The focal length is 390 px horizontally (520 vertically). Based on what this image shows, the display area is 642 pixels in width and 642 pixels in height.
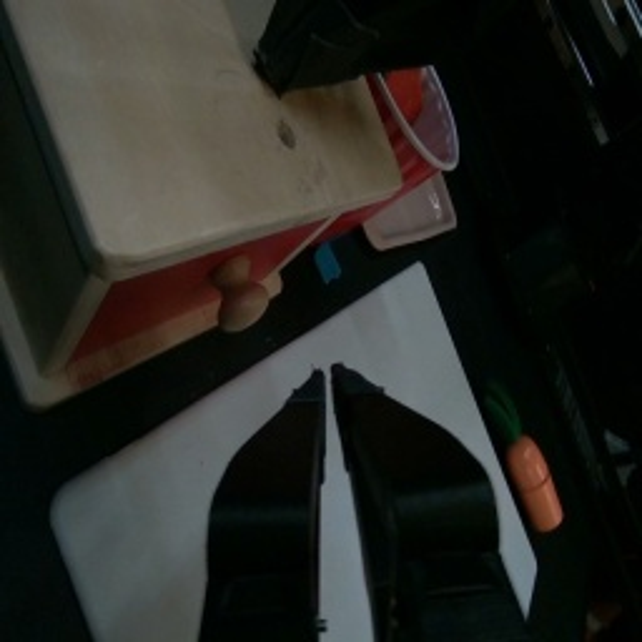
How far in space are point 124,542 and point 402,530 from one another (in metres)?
0.136

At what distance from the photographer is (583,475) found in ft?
1.689

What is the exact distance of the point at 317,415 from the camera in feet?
0.345

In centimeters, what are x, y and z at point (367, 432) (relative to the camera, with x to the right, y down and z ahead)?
(1.1, 1.9, 9.4)

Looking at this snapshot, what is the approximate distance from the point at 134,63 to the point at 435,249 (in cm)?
35.2

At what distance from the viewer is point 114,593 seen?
0.502 ft

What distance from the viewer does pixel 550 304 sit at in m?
0.477

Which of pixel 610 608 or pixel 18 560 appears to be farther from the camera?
pixel 610 608

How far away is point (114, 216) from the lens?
9.0cm

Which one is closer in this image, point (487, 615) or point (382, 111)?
point (487, 615)

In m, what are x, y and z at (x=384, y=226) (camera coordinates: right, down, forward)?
(0.054, -0.066, 0.348)

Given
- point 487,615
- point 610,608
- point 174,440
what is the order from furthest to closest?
point 610,608, point 174,440, point 487,615

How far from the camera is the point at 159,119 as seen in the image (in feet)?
0.341

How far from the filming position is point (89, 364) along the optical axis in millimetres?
168

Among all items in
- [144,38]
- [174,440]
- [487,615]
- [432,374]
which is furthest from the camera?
[432,374]

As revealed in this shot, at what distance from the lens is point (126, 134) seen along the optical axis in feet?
0.318

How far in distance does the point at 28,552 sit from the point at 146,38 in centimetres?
14.0

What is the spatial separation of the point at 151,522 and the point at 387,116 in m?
0.175

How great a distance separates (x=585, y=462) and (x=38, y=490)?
0.599 metres

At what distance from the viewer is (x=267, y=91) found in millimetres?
134

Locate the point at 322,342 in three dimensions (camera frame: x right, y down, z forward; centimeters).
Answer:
(-0.1, 0.8, 26.3)

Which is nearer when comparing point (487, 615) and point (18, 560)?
point (487, 615)

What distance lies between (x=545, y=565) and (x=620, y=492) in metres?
0.295
